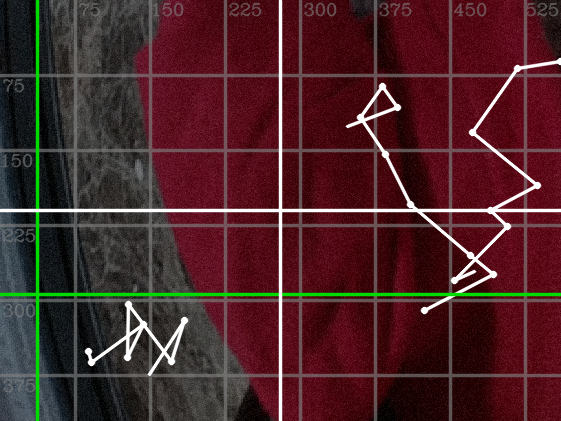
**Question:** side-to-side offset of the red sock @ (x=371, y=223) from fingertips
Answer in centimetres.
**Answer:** 0.6 centimeters right

